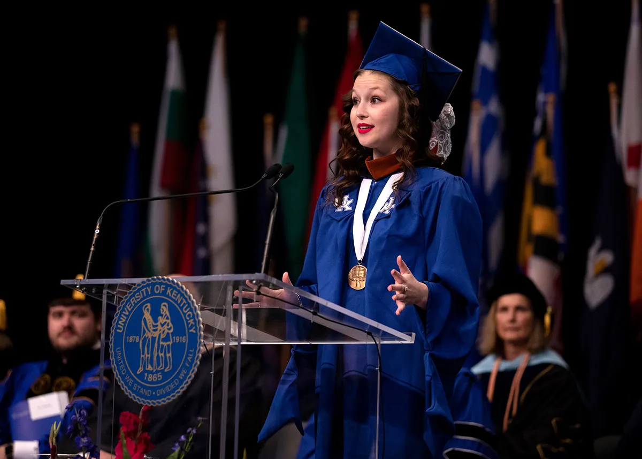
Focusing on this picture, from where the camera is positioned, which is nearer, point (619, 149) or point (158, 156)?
point (619, 149)

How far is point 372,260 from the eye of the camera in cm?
503

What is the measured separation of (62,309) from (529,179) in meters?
4.86

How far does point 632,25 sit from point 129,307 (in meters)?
9.90

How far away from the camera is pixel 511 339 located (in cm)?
1183

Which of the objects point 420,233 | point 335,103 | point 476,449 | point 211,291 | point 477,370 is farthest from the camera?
point 335,103

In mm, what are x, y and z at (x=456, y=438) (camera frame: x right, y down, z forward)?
(834, 1288, 9820)

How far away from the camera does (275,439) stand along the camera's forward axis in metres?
4.51

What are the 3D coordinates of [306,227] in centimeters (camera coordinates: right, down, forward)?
(-14, -2, 1561)

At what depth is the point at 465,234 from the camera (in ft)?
16.6

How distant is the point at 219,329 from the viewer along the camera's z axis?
439 centimetres

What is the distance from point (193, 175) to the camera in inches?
656

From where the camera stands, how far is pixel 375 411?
4531 millimetres

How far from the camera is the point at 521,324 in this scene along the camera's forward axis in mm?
11742

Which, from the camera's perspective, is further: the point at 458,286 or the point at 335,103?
the point at 335,103

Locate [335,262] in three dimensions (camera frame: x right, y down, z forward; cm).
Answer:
(5, 11, 519)

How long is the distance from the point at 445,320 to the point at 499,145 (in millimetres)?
9701

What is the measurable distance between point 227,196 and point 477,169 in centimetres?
297

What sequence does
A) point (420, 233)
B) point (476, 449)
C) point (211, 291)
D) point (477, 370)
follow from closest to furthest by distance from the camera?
point (211, 291)
point (420, 233)
point (476, 449)
point (477, 370)

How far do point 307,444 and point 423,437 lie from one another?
0.35m

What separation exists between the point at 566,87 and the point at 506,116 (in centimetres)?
95

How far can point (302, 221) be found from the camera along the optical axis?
15633 mm

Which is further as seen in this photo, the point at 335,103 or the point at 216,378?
the point at 335,103
